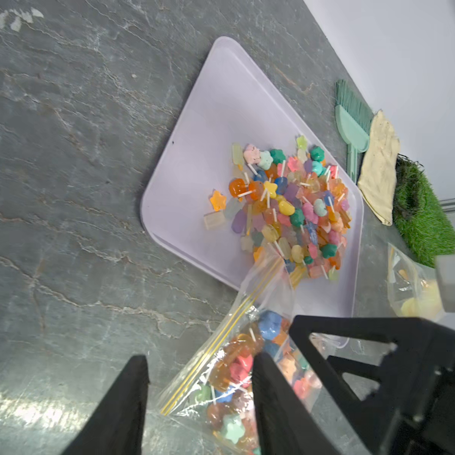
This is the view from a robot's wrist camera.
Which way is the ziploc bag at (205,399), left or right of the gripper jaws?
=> right
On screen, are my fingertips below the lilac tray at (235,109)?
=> yes
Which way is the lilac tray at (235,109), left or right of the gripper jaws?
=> right
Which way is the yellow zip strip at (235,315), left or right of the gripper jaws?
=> right
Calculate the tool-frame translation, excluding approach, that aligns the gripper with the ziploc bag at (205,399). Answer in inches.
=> 0.4 inches right, 6.6 inches down
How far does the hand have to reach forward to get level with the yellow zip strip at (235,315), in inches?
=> 5.5 inches
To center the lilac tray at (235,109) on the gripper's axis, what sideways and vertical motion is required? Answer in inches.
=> 2.1 inches right, 2.5 inches up
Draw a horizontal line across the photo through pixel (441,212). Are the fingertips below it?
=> yes
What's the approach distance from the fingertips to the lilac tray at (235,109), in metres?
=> 0.290 metres
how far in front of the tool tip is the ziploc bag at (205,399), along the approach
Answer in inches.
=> 3.5 inches
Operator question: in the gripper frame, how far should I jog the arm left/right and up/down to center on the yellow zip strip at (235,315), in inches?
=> 1.8 inches right, 4.6 inches down
